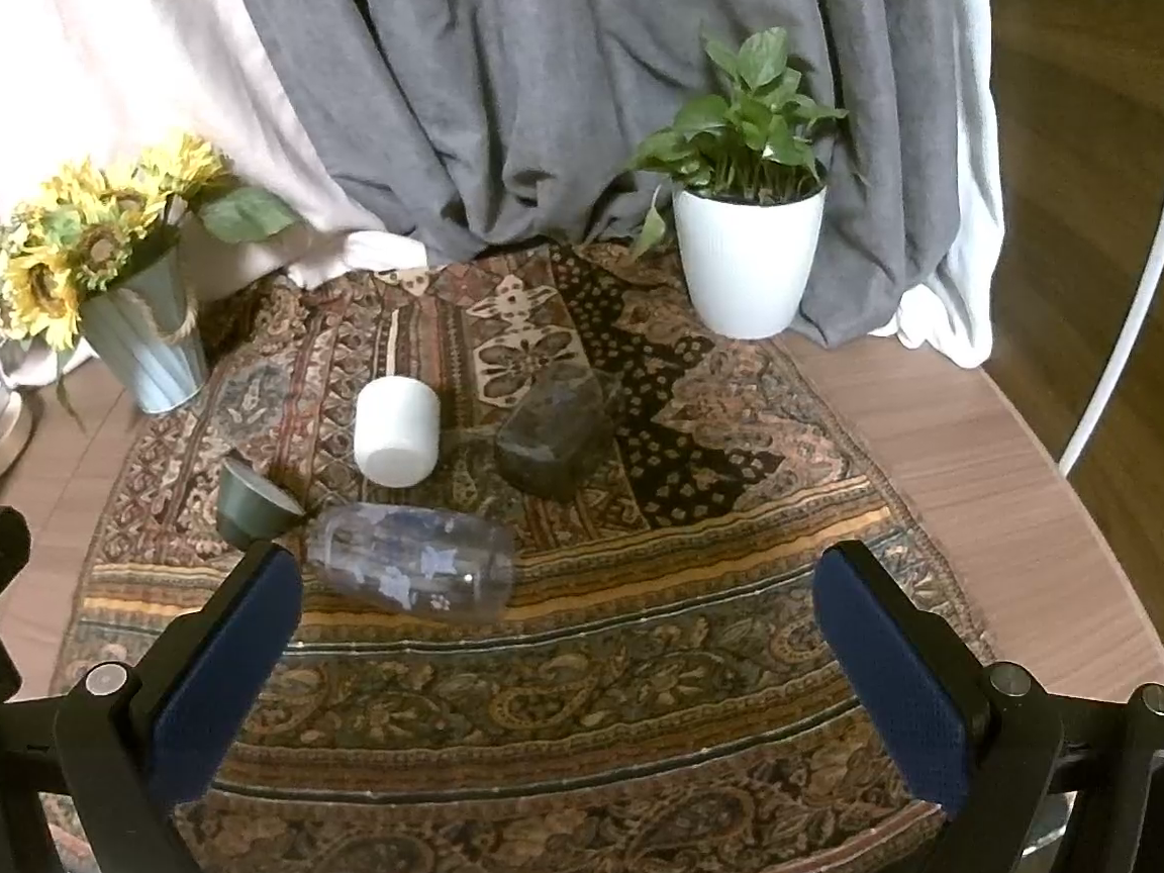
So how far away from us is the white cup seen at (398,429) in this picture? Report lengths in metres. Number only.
0.45
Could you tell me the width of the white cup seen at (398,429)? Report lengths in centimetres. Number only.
7
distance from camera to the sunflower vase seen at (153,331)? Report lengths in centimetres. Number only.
51
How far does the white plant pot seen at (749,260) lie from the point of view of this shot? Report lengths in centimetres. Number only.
51
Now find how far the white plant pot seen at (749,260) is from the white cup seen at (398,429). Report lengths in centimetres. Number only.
32
